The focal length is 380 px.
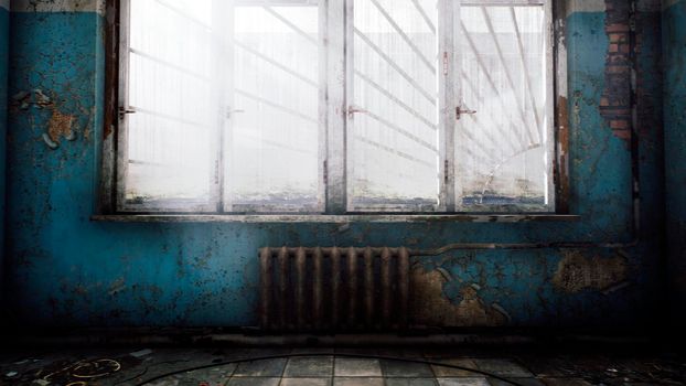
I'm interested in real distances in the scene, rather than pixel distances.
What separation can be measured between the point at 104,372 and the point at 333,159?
1822 mm

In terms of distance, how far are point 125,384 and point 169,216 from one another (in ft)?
3.24

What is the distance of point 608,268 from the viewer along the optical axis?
2.48m

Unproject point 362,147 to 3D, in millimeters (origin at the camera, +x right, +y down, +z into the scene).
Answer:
(136, -322, 2650)

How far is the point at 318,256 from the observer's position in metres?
2.38

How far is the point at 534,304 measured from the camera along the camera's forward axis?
8.16 feet

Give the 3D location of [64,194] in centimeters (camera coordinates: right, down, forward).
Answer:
(-183, 1, 247)

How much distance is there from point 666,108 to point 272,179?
2.66 m

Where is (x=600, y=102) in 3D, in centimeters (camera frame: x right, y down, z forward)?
(172, -61, 253)

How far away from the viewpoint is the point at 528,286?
8.16 ft

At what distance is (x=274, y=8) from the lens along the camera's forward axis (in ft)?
8.70

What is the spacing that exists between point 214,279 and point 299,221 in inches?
26.9

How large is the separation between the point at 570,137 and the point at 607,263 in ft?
2.83

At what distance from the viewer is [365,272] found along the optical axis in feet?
7.78

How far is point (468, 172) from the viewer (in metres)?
2.65

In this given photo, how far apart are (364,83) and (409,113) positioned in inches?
14.9

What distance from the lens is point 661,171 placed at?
251 centimetres

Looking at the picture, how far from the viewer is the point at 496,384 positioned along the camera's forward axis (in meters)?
1.92
